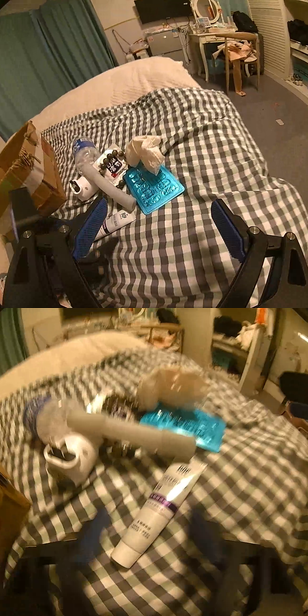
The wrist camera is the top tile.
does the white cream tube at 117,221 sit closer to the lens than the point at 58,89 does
Yes
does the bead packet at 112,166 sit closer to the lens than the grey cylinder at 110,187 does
No
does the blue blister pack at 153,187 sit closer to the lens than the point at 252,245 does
No
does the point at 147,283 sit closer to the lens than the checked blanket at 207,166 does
Yes
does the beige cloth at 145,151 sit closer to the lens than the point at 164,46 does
Yes
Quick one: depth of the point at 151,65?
About 44.0cm from the camera.
